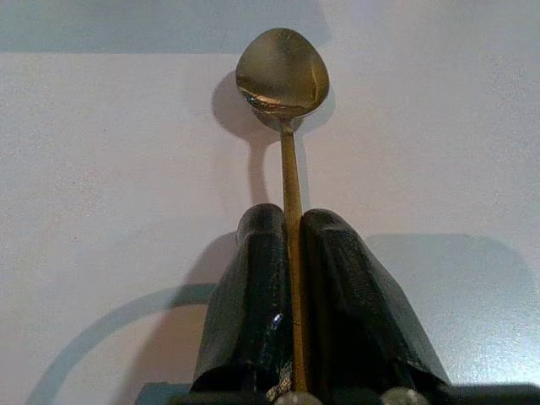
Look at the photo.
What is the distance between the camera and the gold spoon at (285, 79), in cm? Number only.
13.4
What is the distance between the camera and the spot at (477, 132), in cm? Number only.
14.9
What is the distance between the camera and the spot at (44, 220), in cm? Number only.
12.0
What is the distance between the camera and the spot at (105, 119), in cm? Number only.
14.6
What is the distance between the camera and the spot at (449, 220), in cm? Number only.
12.4
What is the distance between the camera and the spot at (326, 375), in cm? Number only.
6.6
